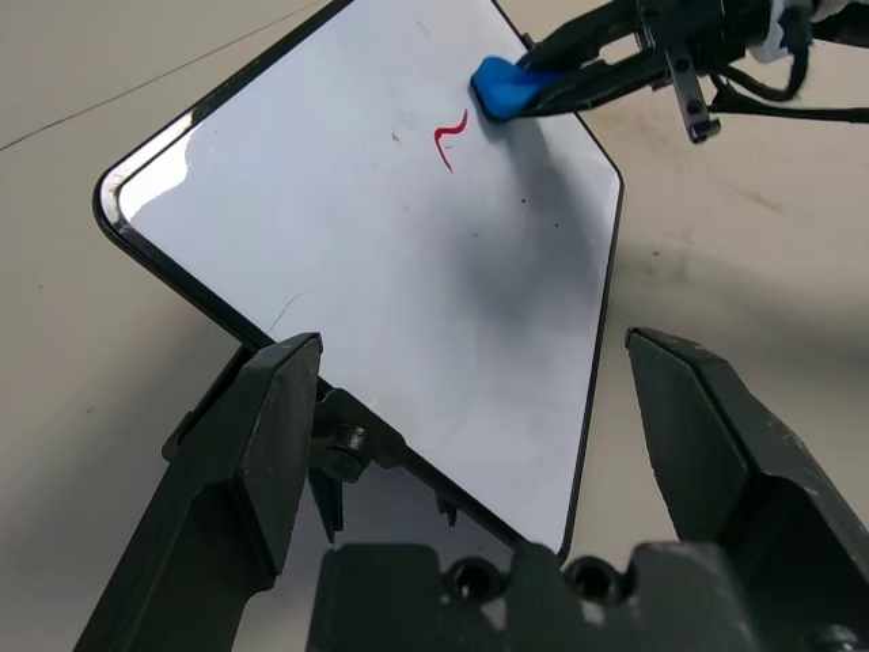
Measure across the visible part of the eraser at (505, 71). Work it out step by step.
True size: about 3.3 cm
Endpoints: (490, 55), (531, 101)
Size in pixels = sqrt((531 - 490)^2 + (101 - 55)^2) = 62 px
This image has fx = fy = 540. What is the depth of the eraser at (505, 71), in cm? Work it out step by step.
Depth = focal length * true size / size in pixels = 540 * 3.3 / 62 = 28.7 cm
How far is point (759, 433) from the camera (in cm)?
7.9
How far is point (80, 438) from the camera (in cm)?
21.4
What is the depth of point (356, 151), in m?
0.20
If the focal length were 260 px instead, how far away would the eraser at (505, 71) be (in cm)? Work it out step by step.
Depth = focal length * true size / size in pixels = 260 * 3.3 / 62 = 13.8 cm
